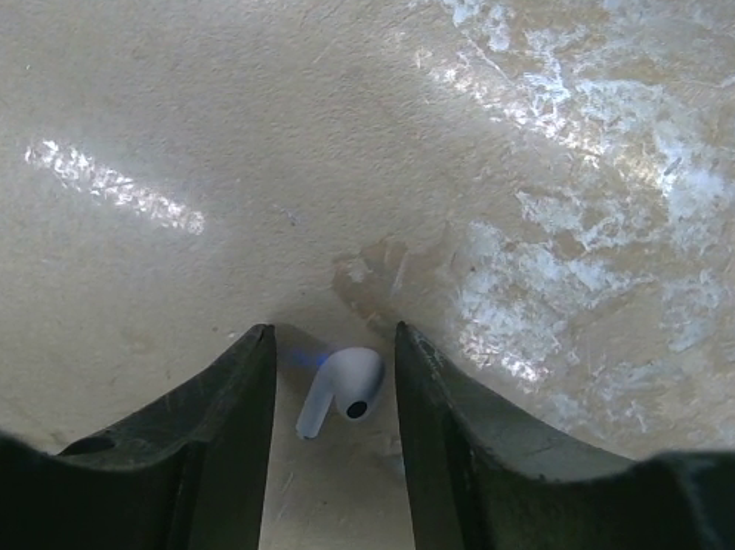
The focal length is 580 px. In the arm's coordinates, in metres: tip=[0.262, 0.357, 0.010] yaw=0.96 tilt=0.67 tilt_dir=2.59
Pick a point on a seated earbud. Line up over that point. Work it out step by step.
Seated earbud: pixel (349, 377)
Spot straight below the gripper: (335, 334)
Error right in the picture ≈ 0.003 m
Error up in the picture ≈ -0.011 m
Picture right, in the arm's axes = (cos(yaw), sin(yaw)) = (cos(0.96), sin(0.96)) = (0.574, 0.819)
Picture up, in the arm's axes = (-sin(yaw), cos(yaw)) = (-0.819, 0.574)
Move = error right × picture right + error up × picture up = 0.003 × (0.574, 0.819) + (-0.011) × (-0.819, 0.574) = (0.011, -0.004) m
New position = tip + move = (0.262, 0.357) + (0.011, -0.004) = (0.273, 0.353) m
Length of the move = √(0.011² + (-0.004)²) = 0.012 m
Lined up to begin with (within 0.02 m)? 0.012 < 0.02, so yes
